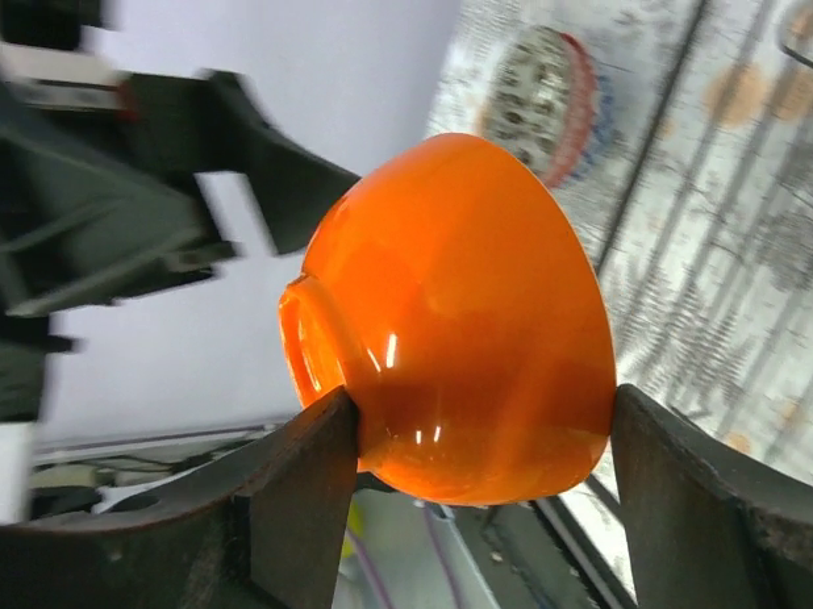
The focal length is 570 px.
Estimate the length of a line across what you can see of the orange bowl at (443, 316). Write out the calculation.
True span ≈ 9.7 cm
Opposite edges: (362, 180), (536, 497)
Apparent span = √((536 − 362)² + (497 − 180)²) = 362 px
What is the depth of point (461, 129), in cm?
62.7
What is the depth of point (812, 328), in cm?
31.8
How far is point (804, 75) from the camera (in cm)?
32.1
